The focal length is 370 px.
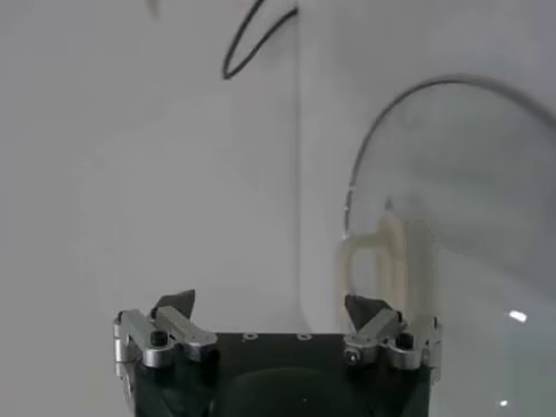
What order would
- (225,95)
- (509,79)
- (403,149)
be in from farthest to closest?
(225,95) > (403,149) > (509,79)

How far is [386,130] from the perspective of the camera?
306 millimetres

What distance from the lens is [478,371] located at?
227 mm

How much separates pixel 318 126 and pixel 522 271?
30.9cm

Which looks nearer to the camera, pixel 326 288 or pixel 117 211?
pixel 326 288

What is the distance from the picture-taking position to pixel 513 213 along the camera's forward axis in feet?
0.637

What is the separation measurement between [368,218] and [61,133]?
414 mm

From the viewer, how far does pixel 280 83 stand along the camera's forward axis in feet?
1.768

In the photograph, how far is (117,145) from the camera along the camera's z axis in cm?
50.6

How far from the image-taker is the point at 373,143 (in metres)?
0.331

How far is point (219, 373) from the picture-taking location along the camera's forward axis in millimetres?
140

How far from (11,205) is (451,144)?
0.539 meters

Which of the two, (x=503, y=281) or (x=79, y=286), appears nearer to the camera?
(x=503, y=281)

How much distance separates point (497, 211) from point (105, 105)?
0.474m

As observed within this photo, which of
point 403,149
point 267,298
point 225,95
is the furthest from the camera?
point 267,298

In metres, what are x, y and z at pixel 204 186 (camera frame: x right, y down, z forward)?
(-0.111, -0.033, 0.549)

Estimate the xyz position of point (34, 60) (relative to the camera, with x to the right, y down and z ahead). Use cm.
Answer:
(-31.1, -18.9, 45.1)

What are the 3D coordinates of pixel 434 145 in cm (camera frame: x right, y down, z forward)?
(10.0, -4.0, 24.7)

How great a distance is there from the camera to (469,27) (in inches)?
8.46

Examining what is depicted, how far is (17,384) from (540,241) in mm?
698

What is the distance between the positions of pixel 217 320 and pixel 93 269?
8.33 inches

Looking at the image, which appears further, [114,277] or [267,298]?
[267,298]

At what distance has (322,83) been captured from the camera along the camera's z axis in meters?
0.445
